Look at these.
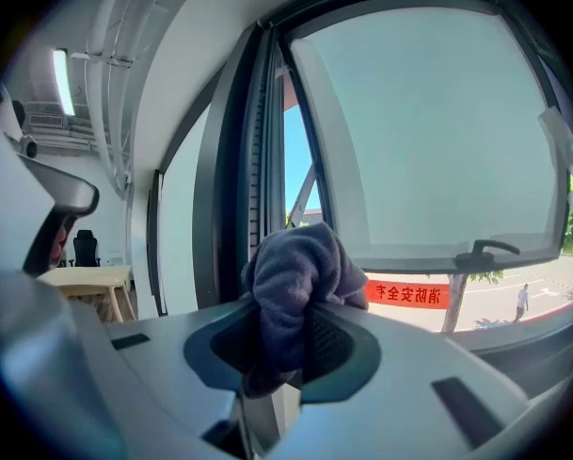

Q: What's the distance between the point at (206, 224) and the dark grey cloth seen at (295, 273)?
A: roughly 6 in
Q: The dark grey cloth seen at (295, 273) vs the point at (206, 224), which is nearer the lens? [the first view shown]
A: the dark grey cloth seen at (295, 273)
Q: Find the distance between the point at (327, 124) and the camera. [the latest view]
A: roughly 13 in
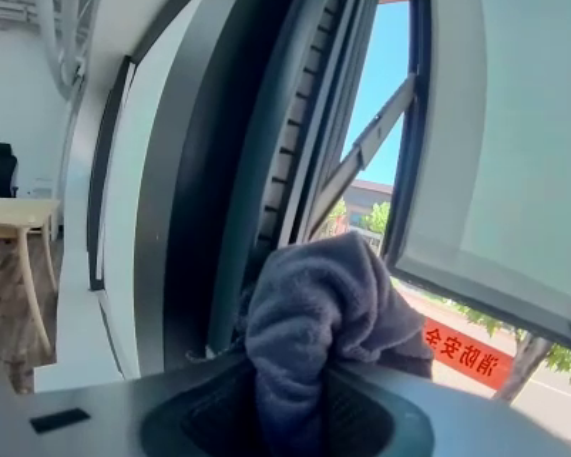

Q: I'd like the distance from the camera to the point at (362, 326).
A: roughly 3 in
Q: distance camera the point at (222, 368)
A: roughly 3 in
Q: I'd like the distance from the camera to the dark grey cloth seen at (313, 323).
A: roughly 3 in
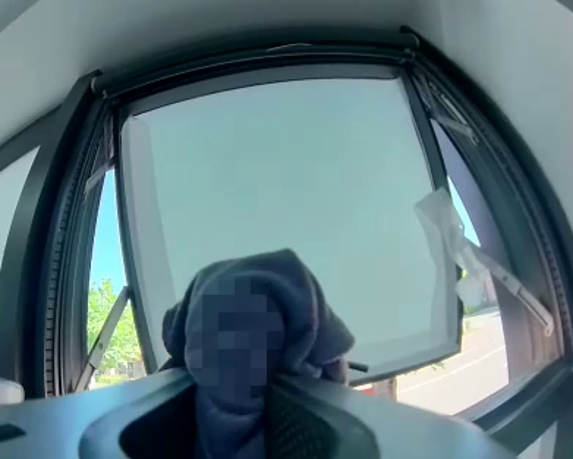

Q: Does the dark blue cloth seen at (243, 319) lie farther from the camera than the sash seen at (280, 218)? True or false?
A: false
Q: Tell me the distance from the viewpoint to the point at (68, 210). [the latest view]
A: roughly 10 in
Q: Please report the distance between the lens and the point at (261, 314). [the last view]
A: roughly 3 in
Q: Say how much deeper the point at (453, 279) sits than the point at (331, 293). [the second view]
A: roughly 8 in
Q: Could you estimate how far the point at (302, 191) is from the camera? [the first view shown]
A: roughly 12 in
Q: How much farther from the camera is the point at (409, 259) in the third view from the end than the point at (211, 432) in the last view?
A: 9 in
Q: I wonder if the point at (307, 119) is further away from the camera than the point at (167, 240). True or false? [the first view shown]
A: false
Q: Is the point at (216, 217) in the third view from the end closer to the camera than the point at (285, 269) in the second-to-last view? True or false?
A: false
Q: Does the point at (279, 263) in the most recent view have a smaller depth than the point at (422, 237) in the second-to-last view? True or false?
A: true
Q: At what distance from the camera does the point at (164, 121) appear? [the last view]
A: roughly 20 in
